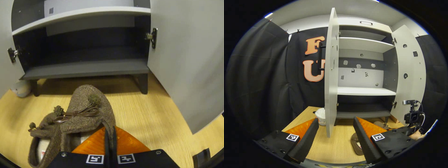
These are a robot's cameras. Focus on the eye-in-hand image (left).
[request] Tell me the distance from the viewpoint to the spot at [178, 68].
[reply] 17.5 cm.
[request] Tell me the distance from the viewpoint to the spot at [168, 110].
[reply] 33.5 cm.
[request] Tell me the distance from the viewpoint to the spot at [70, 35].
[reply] 49.9 cm.
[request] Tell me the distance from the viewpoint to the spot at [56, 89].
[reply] 43.9 cm.
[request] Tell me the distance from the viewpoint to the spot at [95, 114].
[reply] 15.1 cm.
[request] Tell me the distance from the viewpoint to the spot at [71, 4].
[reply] 36.5 cm.
